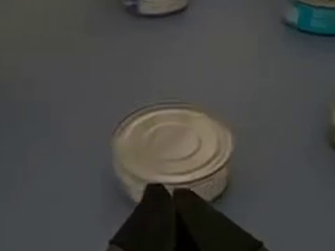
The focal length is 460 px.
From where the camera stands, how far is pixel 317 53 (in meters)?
0.455

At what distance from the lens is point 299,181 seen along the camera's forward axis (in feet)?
1.069

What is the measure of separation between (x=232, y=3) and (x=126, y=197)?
12.66 inches

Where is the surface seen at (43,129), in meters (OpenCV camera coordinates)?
(-0.107, 0.004, 0.381)

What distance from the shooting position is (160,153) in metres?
0.307

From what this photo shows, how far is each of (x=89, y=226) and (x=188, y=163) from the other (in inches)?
3.09

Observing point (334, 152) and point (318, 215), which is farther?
point (334, 152)

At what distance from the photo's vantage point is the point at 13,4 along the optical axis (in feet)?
1.897

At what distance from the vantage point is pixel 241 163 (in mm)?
342

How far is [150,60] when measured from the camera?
1.504 ft

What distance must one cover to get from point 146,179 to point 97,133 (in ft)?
0.324

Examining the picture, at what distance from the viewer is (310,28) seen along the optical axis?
47.9 centimetres

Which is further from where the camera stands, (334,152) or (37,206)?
(334,152)

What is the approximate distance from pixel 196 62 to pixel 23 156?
194 millimetres

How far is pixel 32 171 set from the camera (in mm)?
342

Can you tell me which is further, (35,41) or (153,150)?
(35,41)

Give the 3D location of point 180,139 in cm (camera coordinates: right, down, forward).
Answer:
(0.8, 1.0, 31.7)
